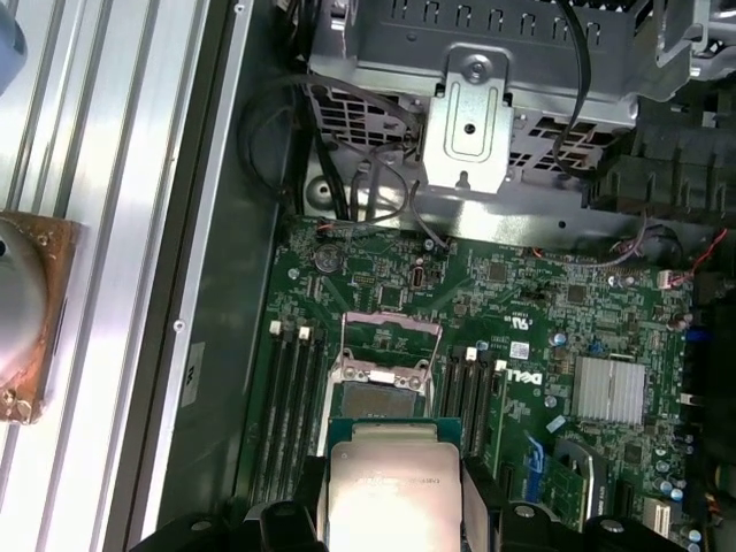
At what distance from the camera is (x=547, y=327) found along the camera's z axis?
1.070ft

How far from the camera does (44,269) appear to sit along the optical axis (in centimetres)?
34.4

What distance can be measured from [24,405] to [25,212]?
0.486 feet

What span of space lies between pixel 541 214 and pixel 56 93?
1.329 feet

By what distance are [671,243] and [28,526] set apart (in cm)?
51.7

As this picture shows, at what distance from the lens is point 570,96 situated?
25.9cm

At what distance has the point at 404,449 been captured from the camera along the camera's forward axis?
150 millimetres

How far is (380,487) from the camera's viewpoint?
0.481 ft

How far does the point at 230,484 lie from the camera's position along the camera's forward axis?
1.034ft

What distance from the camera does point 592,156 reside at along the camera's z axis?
1.008ft

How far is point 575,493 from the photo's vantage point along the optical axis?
9.96 inches

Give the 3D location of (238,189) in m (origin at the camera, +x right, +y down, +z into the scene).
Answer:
(-0.070, -0.050, 0.246)

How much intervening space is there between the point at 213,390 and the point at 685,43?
0.954ft

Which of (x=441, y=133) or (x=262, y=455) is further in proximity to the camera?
(x=262, y=455)

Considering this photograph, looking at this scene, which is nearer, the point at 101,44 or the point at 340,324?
the point at 340,324

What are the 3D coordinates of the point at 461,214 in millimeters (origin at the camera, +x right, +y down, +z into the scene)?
(72, -52, 350)

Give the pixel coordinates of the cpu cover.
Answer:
(392, 334)
